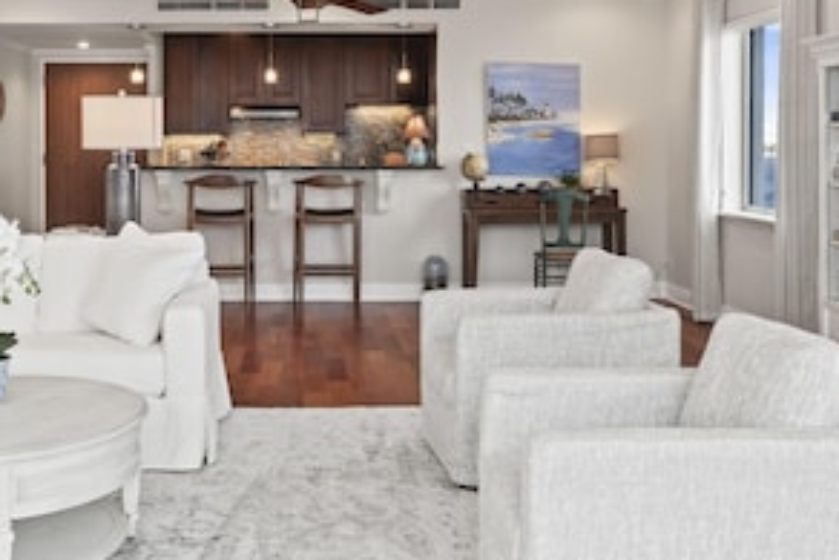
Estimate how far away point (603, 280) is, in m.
4.078
